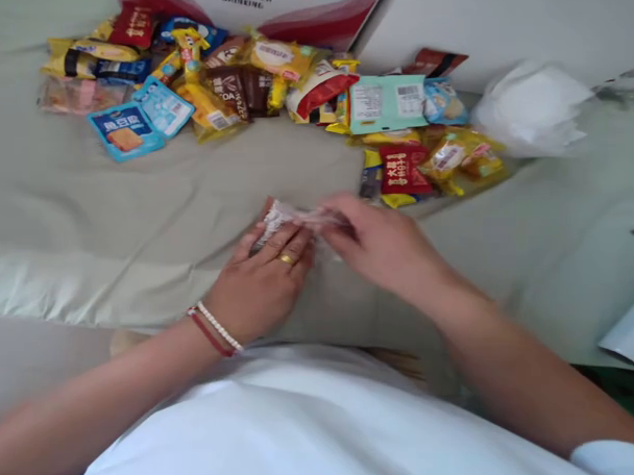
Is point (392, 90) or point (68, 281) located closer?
point (68, 281)

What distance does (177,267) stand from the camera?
0.37 meters

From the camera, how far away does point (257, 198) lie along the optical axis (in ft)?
1.33

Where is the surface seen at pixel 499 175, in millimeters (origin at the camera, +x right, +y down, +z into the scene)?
(246, -115, 490)

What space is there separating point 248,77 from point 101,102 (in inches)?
7.82

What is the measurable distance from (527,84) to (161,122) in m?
0.48

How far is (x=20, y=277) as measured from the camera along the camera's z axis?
327mm

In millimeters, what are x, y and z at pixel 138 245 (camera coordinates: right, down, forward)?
(-207, 15, 361)

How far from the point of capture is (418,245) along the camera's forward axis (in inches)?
11.48

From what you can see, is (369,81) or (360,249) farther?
(369,81)

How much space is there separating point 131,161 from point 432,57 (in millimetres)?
434

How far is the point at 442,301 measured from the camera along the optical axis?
0.29 meters

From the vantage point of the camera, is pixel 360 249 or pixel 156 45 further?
pixel 156 45

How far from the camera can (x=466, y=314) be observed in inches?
11.33

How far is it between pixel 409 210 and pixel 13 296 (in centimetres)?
48.3

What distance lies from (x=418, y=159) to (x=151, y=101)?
357 mm

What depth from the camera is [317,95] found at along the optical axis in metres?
0.39

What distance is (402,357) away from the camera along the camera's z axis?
1.764 feet

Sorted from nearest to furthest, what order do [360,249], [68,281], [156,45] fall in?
[360,249] → [68,281] → [156,45]

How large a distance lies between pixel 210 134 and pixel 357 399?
0.38m

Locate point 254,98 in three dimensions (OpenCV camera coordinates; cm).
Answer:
(-8.0, -24.2, 39.8)

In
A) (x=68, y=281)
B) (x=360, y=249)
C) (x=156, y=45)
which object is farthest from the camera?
(x=156, y=45)

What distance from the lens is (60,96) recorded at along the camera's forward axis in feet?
1.09
